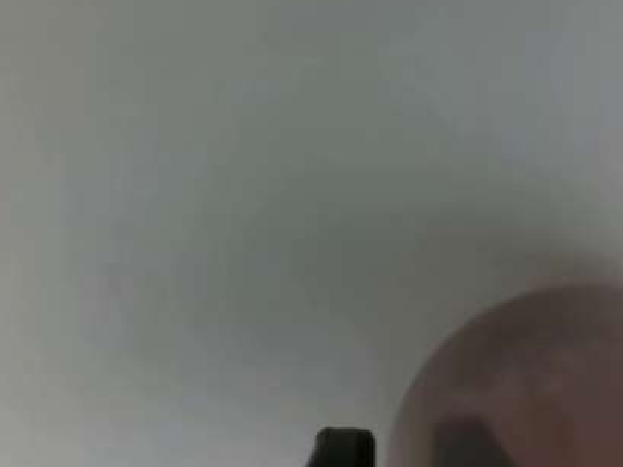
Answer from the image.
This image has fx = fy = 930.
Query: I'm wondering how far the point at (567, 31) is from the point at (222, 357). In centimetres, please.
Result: 7.7 centimetres
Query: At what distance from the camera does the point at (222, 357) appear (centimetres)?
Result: 15.3 centimetres
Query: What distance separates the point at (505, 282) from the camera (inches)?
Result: 6.1 inches
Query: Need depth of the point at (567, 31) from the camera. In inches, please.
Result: 5.8 inches
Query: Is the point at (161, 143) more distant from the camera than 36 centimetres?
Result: no
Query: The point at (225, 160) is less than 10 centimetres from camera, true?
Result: no
